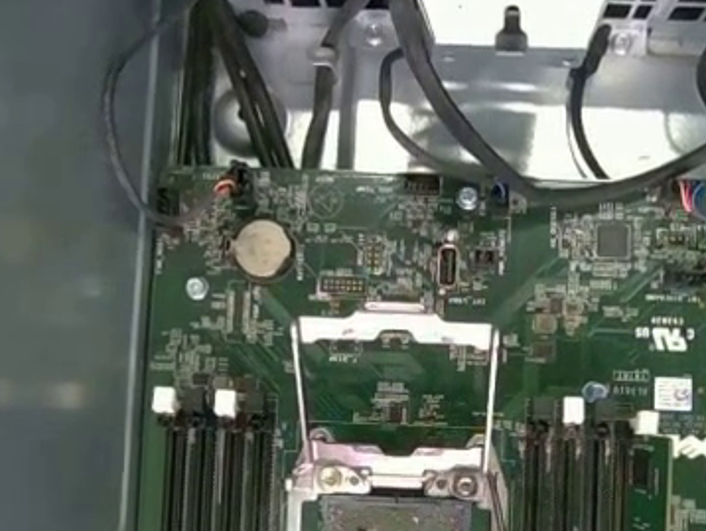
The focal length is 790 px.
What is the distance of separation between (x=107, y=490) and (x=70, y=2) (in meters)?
0.15

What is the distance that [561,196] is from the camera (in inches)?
10.36

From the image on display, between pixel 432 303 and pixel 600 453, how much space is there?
0.08 metres

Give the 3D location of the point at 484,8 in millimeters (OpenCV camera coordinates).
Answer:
(34, -65, 205)

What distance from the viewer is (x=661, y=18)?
28.6cm

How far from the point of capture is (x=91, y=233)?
247 millimetres

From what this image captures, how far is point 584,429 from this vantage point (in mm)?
254

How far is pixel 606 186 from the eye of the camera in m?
0.27

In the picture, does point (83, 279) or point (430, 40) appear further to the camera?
point (83, 279)

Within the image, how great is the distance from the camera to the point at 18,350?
0.677 ft

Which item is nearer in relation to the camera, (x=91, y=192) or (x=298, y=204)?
(x=91, y=192)

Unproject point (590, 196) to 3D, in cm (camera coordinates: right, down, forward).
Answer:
(8.1, -2.4, 26.5)

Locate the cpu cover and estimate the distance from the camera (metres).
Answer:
(397, 328), 0.267 metres

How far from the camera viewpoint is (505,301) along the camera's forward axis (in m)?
0.27

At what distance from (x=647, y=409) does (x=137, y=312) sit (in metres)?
0.18

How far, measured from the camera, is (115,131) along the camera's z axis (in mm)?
256

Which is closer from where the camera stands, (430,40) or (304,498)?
(430,40)

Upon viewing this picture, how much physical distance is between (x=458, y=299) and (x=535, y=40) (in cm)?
10.0
